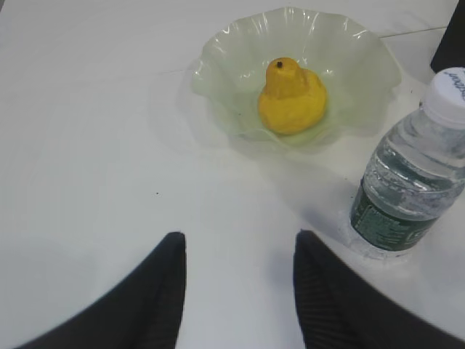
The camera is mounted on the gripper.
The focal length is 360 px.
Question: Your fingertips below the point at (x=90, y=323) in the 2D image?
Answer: no

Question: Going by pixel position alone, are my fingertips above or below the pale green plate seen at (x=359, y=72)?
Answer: below

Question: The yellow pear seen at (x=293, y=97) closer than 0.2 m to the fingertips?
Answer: no

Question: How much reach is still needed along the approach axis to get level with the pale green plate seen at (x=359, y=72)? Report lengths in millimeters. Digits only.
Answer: 325

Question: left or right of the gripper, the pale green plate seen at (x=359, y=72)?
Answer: right

